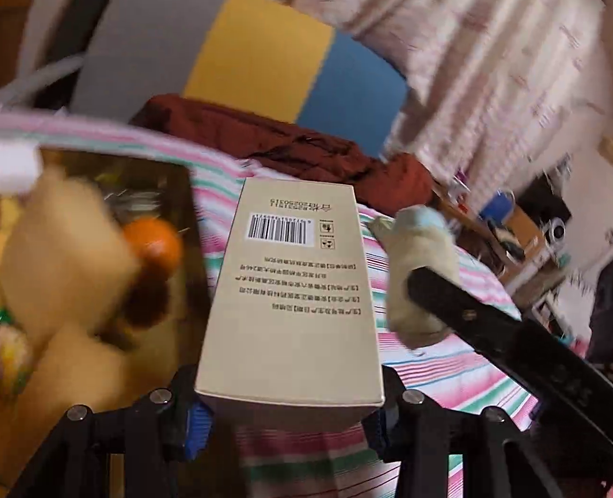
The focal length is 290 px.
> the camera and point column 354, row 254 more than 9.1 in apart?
no
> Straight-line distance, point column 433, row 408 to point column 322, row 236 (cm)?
6.8 cm
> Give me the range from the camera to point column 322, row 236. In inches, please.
4.1 in
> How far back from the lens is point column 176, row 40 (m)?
0.649 m
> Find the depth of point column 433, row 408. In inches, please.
2.7 in
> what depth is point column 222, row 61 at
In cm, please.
73.2 cm
